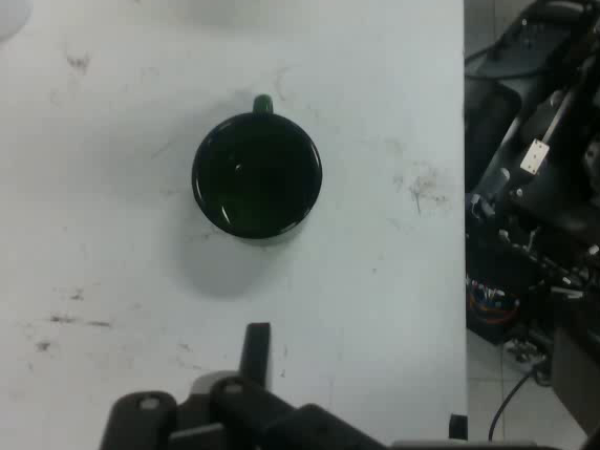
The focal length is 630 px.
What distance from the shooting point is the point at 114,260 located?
51.2 cm

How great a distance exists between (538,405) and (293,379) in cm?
82.7

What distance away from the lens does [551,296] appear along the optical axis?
0.906 m

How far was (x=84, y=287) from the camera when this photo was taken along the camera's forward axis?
19.99 inches

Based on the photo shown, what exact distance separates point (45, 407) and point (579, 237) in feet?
2.239

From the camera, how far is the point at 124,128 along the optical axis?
0.531 meters

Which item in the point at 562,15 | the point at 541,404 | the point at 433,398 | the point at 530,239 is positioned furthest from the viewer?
the point at 541,404

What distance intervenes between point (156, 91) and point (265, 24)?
109 mm

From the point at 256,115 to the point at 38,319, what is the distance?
23.8 cm

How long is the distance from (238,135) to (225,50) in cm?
12.0

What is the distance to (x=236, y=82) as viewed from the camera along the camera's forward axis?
537 millimetres

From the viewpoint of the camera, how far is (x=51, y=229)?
1.695 feet

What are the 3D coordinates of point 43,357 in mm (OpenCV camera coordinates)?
(-199, 103, 498)

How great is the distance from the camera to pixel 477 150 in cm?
97.7

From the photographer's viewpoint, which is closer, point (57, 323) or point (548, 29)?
point (57, 323)

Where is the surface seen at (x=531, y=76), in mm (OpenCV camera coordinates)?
(363, -234, 1002)

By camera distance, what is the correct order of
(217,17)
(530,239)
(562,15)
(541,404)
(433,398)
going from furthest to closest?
(541,404), (562,15), (530,239), (217,17), (433,398)

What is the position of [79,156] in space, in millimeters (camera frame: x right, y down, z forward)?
(-182, -56, 527)

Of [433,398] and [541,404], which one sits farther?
[541,404]

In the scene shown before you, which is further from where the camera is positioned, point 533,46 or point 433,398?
point 533,46

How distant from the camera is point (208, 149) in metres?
0.445

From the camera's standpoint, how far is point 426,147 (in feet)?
1.727
